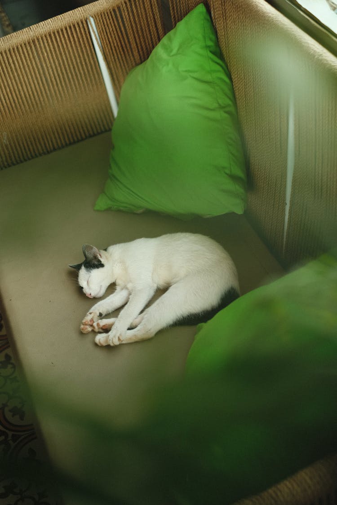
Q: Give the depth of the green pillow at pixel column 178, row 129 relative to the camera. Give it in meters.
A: 1.386 m
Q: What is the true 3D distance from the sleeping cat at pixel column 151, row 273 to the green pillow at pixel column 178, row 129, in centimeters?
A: 30.5 cm
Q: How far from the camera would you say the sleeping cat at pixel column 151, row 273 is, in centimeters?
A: 143.0 cm
